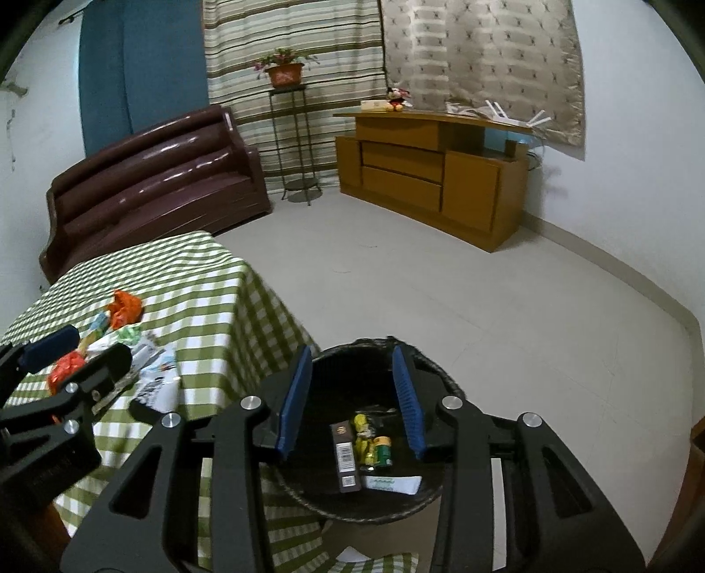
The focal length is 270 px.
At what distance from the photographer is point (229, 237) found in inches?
63.98

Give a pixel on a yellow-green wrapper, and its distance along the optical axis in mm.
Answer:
(361, 445), 282 mm

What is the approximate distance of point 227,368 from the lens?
7.11 inches

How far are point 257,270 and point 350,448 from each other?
45.80 inches

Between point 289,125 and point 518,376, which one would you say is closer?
point 518,376

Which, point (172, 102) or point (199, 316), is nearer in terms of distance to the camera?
point (199, 316)

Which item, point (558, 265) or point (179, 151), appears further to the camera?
point (179, 151)

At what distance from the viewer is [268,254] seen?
1404 mm

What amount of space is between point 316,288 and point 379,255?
35.8 centimetres

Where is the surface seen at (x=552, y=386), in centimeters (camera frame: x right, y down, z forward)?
(63.3, 32.3, 64.7)

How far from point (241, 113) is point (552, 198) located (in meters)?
2.31

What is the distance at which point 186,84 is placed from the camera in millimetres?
1421

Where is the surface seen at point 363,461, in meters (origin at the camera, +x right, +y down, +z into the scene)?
(0.012, 0.205, 0.269)

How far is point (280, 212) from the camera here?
1.86m

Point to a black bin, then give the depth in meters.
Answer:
(365,498), 0.221 meters

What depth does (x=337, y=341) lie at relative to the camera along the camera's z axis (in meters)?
0.91

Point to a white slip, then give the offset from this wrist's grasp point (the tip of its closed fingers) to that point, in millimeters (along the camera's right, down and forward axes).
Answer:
(391,484), offset (39, 172, 98)

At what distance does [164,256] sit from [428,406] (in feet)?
1.48

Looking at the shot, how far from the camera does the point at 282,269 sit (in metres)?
1.27

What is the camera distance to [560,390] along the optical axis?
62.8cm
